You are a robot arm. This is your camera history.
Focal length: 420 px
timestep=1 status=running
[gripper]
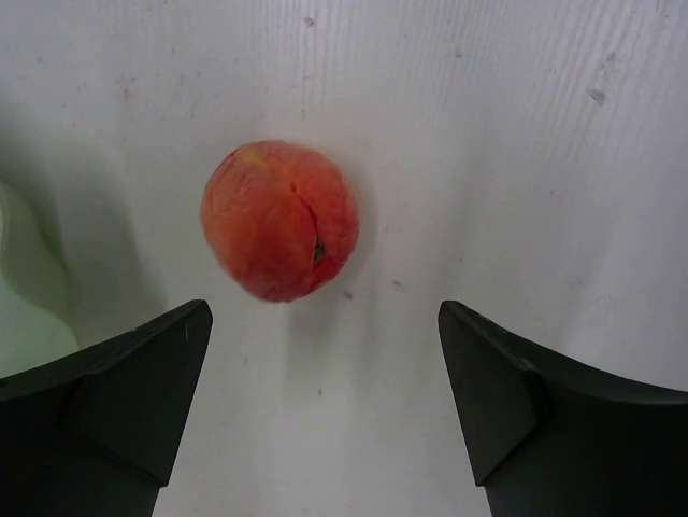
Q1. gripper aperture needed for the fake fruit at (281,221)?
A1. About 5.7 cm

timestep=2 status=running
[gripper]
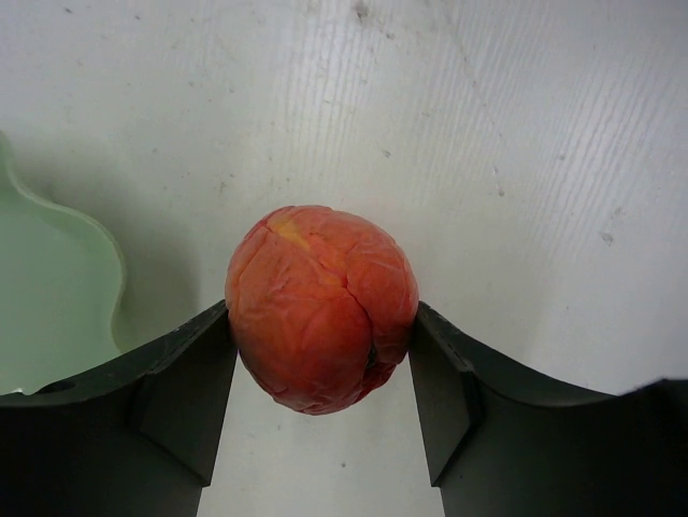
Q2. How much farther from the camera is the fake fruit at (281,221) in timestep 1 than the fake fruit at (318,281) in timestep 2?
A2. 3.1 cm

